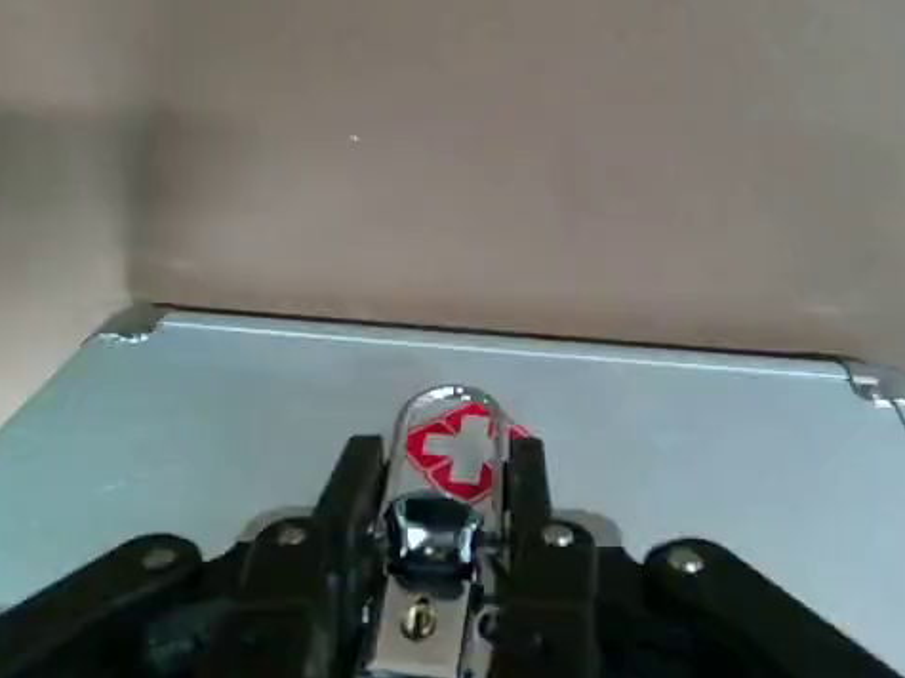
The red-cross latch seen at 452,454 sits 0.7 cm from the gripper's fingertips.
